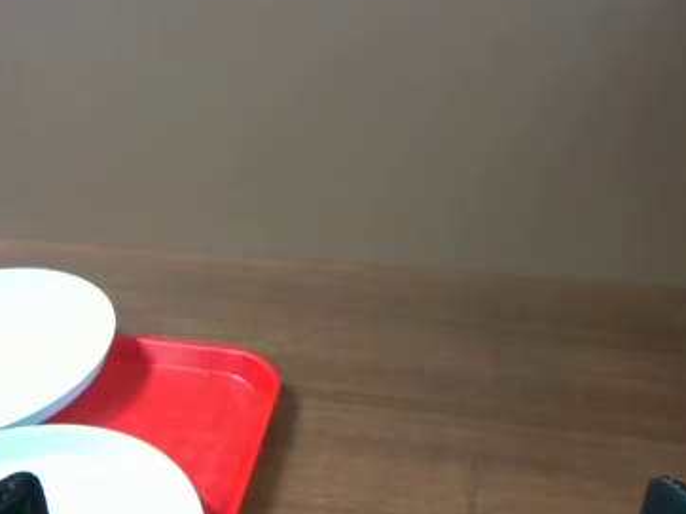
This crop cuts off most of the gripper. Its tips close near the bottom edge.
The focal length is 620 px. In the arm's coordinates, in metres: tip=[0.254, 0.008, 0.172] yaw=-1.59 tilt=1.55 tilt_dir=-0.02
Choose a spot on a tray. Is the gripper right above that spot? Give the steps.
Tray: at (226, 397)
Where the gripper would land: below the picture
Offset right in the picture ≈ -0.069 m
Offset up in the picture ≈ 0.264 m
Picture right, in the arm's axes = (cos(yaw), sin(yaw)) = (cos(-1.59), sin(-1.59)) = (-0.019, -1.000)
Picture up, in the arm's axes = (-sin(yaw), cos(yaw)) = (1.000, -0.019)
Move = offset right × picture right + offset up × picture up = -0.069 × (-0.019, -1.000) + 0.264 × (1.000, -0.019) = (0.265, 0.064) m
Goal = tip + move = (0.254, 0.008) + (0.265, 0.064) = (0.519, 0.072) m
Distance to move = √(0.265² + 0.064²) = 0.273 m
Lined up (within 0.02 m)? 0.273 ≥ 0.02, so no
